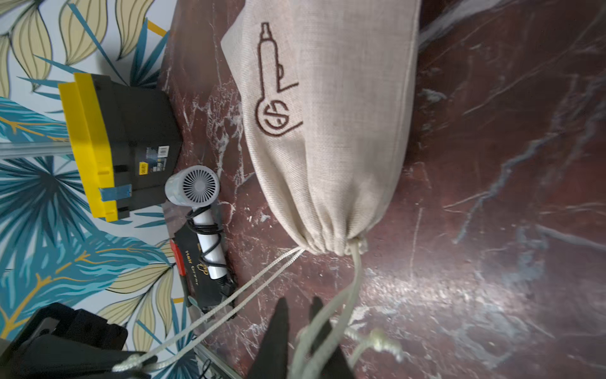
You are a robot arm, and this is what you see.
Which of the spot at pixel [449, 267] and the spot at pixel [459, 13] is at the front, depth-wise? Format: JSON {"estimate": "spot at pixel [459, 13]"}
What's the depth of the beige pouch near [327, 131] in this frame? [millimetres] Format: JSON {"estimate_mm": 107}
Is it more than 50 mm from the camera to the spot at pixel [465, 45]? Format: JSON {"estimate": true}
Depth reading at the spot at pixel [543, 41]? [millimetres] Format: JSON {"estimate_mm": 102}
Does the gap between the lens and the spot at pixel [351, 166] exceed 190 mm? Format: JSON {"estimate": false}
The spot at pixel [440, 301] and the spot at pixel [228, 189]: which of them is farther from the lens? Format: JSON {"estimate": "spot at pixel [228, 189]"}
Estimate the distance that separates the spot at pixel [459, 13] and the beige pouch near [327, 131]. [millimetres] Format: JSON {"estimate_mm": 103}
